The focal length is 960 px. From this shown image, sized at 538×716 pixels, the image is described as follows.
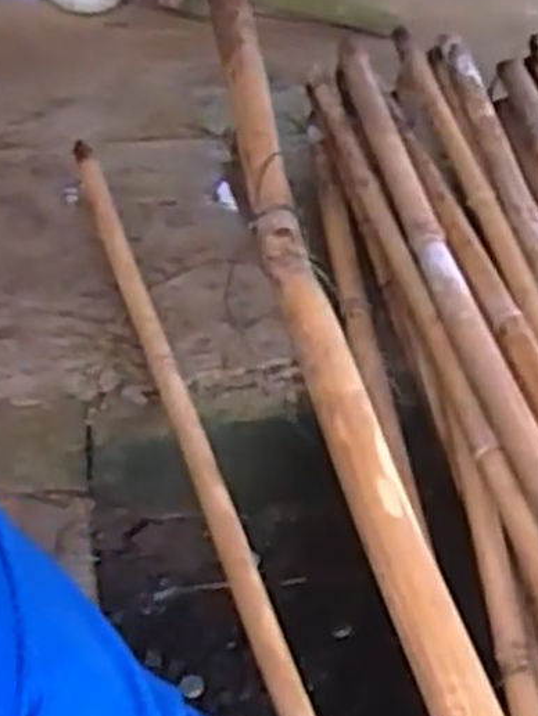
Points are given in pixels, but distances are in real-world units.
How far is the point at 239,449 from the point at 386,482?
63.3 cm

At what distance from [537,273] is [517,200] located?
0.128 meters

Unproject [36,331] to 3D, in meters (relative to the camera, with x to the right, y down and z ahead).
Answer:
(-0.263, -0.029, 1.109)

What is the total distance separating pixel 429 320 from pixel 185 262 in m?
0.381

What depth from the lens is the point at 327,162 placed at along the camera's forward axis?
1.319 m

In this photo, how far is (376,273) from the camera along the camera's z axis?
118.1 centimetres

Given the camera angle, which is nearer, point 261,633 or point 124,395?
point 261,633

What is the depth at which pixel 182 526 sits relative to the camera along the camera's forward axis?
1179mm

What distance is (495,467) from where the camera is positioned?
844mm

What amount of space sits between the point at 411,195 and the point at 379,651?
524mm

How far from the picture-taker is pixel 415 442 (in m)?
1.084

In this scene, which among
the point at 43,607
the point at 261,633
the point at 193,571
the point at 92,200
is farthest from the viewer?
the point at 92,200

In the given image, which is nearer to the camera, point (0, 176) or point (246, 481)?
point (246, 481)

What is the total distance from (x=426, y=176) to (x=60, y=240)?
466 millimetres

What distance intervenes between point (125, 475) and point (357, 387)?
534 mm

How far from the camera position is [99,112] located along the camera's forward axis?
1.544 m

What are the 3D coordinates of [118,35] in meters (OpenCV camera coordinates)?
(-0.274, -0.592, 1.799)

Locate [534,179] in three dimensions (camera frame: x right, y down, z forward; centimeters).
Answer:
(34.2, -23.0, 122.6)

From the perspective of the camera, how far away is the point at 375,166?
118.0cm

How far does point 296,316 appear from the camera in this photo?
2.194ft

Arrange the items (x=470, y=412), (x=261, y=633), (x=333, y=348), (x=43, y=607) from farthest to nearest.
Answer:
1. (x=470, y=412)
2. (x=261, y=633)
3. (x=333, y=348)
4. (x=43, y=607)

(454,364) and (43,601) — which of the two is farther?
(454,364)

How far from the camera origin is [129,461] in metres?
1.085
